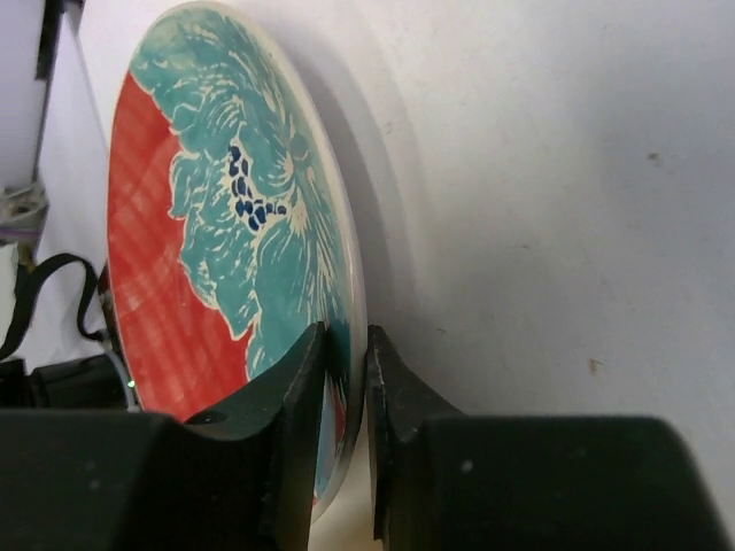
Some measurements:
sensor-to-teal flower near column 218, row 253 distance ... 19.8 cm
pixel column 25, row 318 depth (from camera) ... 29.6 cm
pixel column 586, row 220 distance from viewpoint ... 9.9 cm
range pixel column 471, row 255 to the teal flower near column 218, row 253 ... 12.1 cm
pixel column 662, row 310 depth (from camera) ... 9.0 cm
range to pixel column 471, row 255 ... 12.1 cm
